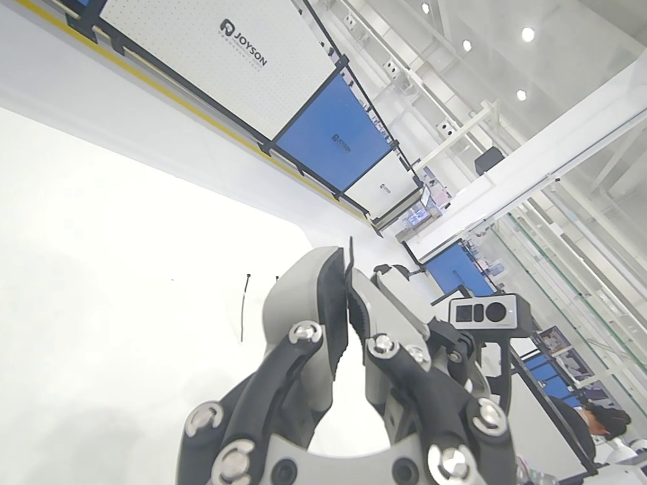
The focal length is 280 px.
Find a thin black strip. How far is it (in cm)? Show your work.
Location: (343, 60)
Opposite edges: (276, 141), (346, 57)
Size in pixels = √((346 - 276)² + (141 - 57)²) = 109 px
True size ≈ 75.7 cm
Depth = focal length × true size / size in pixels = 280 × 75.7 / 109 = 194.5 cm
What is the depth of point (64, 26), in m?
1.33
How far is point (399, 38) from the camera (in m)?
5.14
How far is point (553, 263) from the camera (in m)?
4.48
